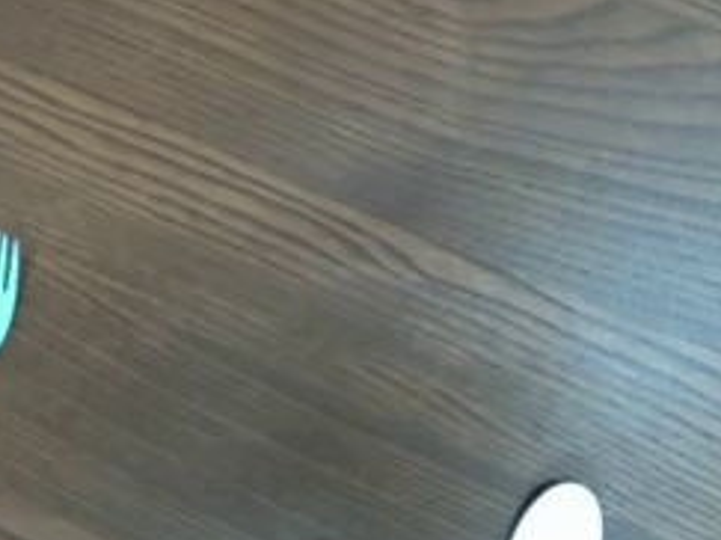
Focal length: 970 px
lens-to-pixel (695, 84) distance: 375 mm
lens-to-pixel (585, 342) distance: 374 mm
lens-to-pixel (167, 298) distance: 395 mm
lens-to-pixel (158, 304) distance: 395 mm
lens-to-pixel (280, 235) distance: 391 mm
